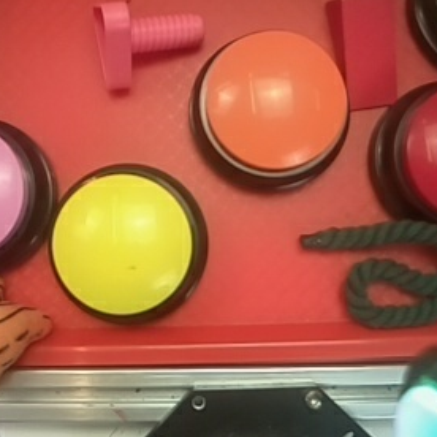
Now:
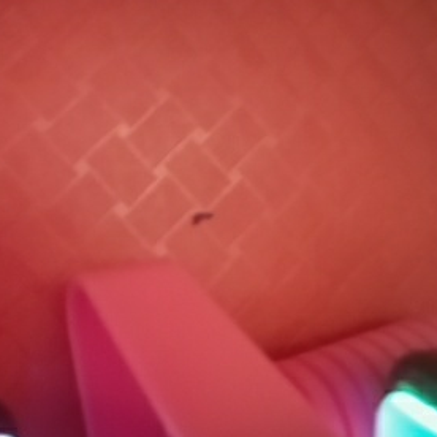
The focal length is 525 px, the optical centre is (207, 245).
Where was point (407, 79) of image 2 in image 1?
out of view
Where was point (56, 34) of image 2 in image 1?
out of view
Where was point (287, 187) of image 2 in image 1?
out of view
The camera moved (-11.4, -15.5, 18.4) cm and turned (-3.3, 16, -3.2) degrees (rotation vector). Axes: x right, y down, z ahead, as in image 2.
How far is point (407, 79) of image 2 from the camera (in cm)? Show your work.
In image 1: out of view, so can't triangulate
Depth by eye ~ 9.0 cm
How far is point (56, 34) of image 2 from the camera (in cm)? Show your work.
In image 1: out of view, so can't triangulate
Depth by eye ~ 7.3 cm
